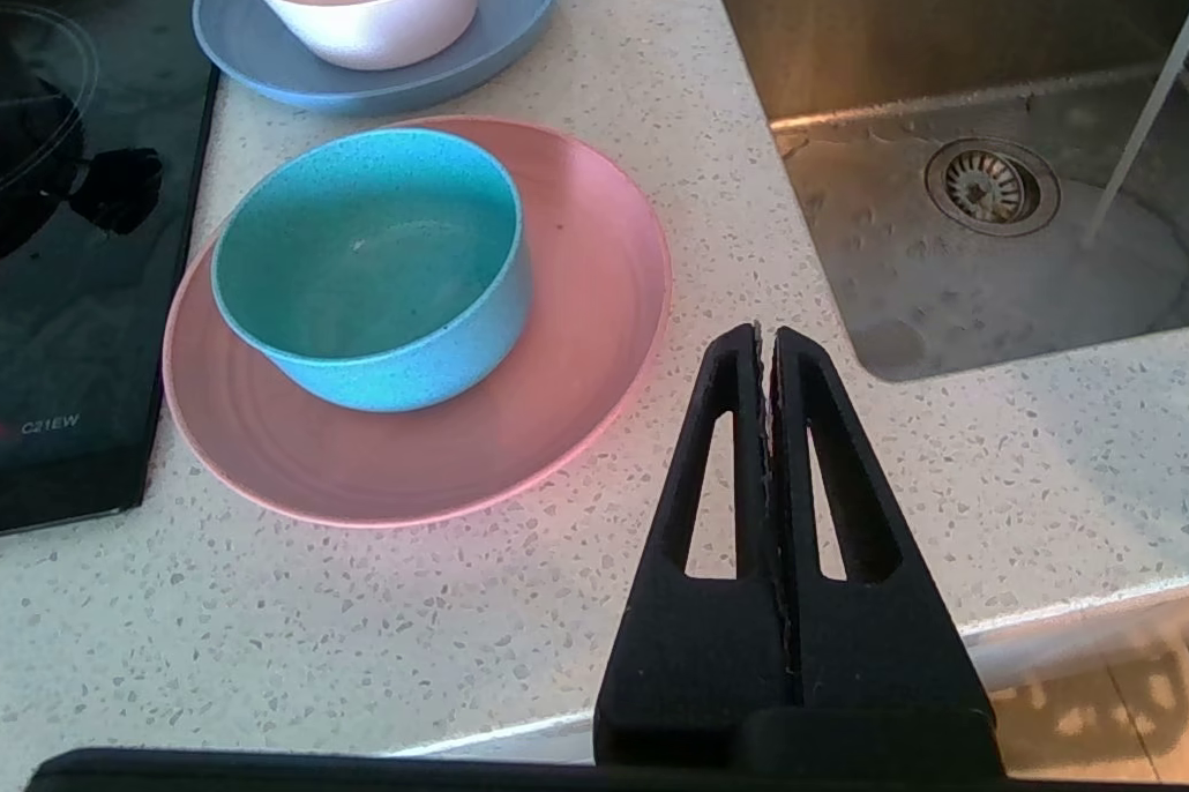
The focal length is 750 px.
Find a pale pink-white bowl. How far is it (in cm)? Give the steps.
Position in the image: (359, 8)
Endpoints: (278, 16), (472, 16)
Size in pixels = 472 - 278 = 194 px
Real size ≈ 9.6 cm
Depth = focal length * real size / size in pixels = 750 * 9.6 / 194 = 37.1 cm
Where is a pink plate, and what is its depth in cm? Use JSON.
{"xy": [590, 342], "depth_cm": 31.8}
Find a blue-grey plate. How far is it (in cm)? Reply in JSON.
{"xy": [509, 30], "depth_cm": 41.5}
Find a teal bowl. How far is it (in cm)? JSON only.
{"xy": [371, 262], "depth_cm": 33.0}
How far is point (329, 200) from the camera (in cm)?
31.5
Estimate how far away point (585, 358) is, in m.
0.315
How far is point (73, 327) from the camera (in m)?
0.331
